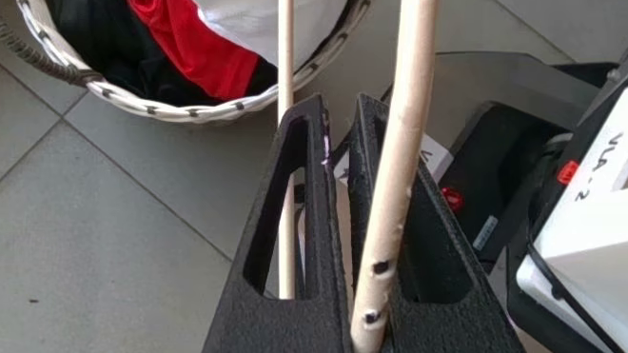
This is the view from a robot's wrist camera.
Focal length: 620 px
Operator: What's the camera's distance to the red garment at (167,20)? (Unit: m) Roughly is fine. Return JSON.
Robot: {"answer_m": 0.59}
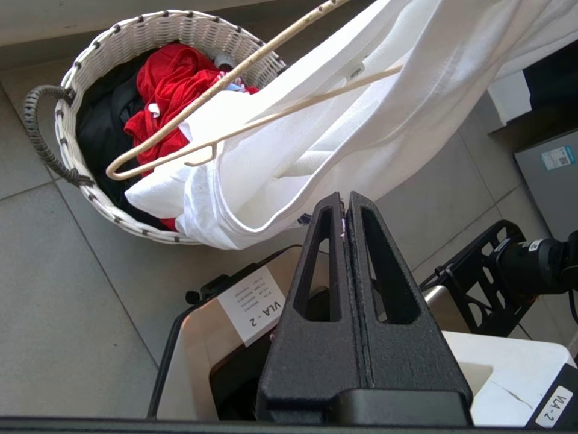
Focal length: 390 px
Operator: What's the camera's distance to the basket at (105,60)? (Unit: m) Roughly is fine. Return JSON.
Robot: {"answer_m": 0.60}
